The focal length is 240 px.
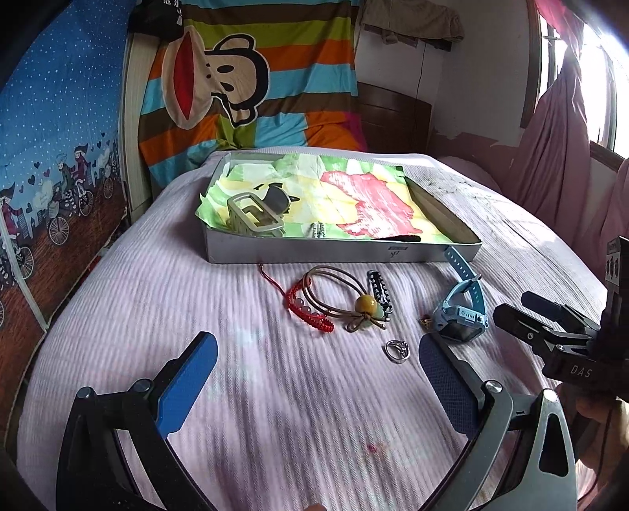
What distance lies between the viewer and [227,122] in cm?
105.9

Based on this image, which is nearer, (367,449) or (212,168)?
(367,449)

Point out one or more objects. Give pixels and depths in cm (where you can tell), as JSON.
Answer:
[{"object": "pink curtain", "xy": [550, 149]}, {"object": "silver ring", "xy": [398, 350]}, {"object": "shallow grey box", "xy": [307, 251], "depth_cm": 21.2}, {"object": "bed cover", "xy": [275, 413], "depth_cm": 11.2}, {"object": "black hair tie", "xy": [397, 238]}, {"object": "striped monkey blanket", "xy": [244, 86], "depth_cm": 107.8}]

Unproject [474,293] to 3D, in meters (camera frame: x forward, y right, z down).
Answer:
(0.216, 0.168, 0.030)

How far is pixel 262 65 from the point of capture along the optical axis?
41.87 inches

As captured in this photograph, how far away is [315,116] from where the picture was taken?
120.2 cm

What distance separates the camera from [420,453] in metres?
0.098

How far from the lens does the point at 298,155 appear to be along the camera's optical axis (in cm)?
39.2

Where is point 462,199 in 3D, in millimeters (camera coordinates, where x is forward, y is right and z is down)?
(431, 310, -139)

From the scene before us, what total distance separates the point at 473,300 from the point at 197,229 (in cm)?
29.4

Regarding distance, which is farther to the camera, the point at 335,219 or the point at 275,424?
the point at 335,219

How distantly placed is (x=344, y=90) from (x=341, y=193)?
131.2cm

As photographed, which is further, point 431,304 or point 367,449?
point 431,304

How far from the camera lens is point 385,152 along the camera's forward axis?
159.0 cm

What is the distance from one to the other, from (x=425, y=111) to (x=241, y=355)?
201.0 cm

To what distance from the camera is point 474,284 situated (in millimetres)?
215

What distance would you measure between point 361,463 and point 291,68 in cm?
165.3

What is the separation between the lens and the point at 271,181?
1.172 feet
